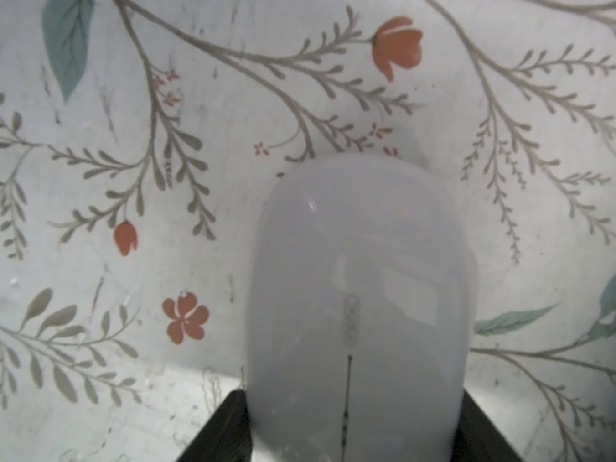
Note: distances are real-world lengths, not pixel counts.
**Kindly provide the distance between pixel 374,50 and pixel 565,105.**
Estimated: 6 cm.

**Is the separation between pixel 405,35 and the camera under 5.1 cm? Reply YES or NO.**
NO

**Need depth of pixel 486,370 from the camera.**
Close to 10 cm.

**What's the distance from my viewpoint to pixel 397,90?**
Roughly 9 cm from the viewpoint.

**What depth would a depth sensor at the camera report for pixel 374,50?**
It's about 9 cm away.

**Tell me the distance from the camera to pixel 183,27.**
It's about 9 cm away.

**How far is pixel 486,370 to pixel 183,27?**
I get 14 cm.

